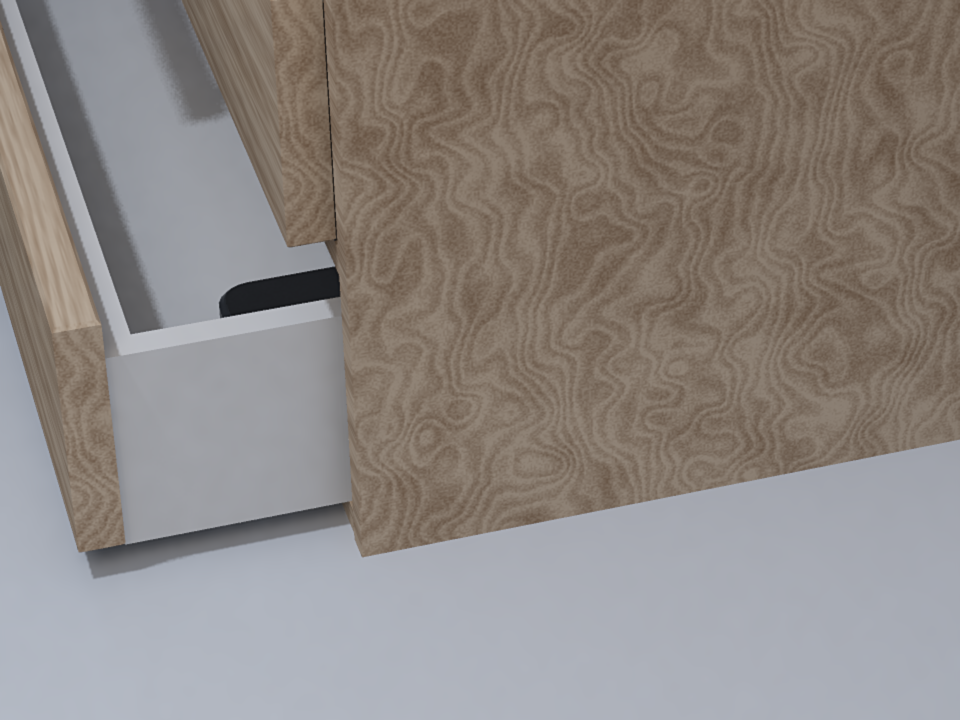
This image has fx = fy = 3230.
Question: Measure the straight-line distance from the point at (733, 675) to the point at (194, 240). [centimeters] Number only.
Answer: 22.8

Question: Pick the farther one: the point at (141, 125) or the point at (29, 559).
Answer: point at (141, 125)

Question: How far does the camera sit from the point at (852, 358)? [centimeters] Number only.
Answer: 82.8

